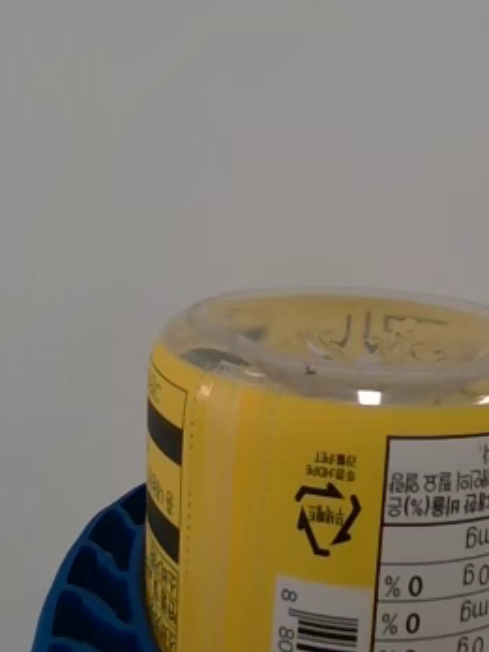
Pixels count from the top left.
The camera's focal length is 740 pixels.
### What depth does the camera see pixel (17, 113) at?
Maybe 290 mm.

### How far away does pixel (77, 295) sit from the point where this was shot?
Maybe 300 mm.

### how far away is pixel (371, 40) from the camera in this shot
Close to 267 mm.

